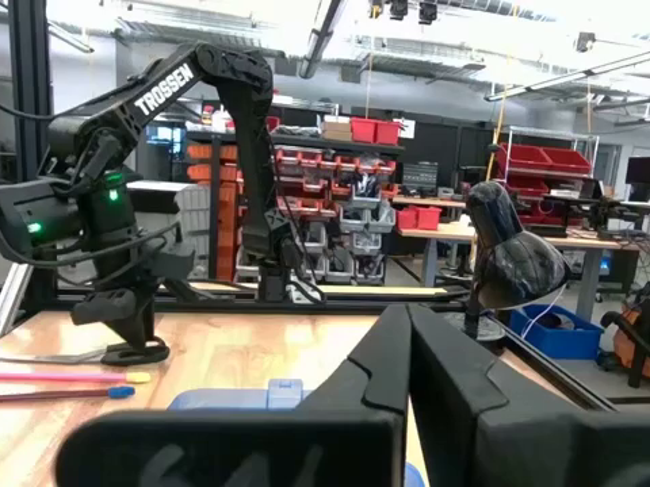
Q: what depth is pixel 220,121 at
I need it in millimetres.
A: roughly 2619 millimetres
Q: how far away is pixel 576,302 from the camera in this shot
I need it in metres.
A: roughly 3.022 metres
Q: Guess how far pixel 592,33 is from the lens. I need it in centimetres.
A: roughly 406.0 centimetres
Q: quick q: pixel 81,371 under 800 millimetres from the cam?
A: yes
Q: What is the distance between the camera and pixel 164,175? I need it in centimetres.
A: roughly 453.3 centimetres
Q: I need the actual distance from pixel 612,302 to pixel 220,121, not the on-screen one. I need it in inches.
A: roughly 129.6 inches
